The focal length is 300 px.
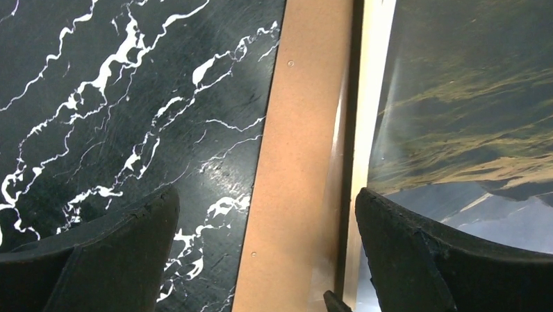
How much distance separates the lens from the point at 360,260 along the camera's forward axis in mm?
325

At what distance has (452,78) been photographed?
0.911 feet

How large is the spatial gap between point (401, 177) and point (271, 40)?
0.597 ft

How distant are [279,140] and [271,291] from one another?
16.7cm

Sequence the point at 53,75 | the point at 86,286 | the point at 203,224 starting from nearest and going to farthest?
the point at 86,286 → the point at 53,75 → the point at 203,224

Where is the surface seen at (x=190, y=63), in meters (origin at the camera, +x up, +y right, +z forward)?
(0.076, -0.071, 0.243)

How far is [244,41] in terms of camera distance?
0.802 feet

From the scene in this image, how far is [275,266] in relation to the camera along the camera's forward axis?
0.310 m

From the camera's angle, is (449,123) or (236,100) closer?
(236,100)

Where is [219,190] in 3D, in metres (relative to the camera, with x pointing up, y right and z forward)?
(-0.032, -0.054, 0.280)

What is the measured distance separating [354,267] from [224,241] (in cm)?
14.4

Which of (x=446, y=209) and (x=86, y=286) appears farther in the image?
(x=446, y=209)

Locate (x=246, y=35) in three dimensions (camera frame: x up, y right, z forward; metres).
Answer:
(0.098, -0.025, 0.243)

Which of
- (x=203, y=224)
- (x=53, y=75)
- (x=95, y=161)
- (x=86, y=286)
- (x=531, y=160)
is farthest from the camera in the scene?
(x=531, y=160)

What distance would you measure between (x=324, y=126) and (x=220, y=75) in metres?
0.101

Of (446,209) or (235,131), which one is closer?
(235,131)

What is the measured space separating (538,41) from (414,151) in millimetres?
150

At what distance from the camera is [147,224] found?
0.110m

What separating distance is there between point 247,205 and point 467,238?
0.722ft

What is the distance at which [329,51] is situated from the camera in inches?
10.00

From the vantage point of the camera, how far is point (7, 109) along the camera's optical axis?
0.234m

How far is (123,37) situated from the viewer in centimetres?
23.1

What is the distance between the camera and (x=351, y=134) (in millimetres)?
279
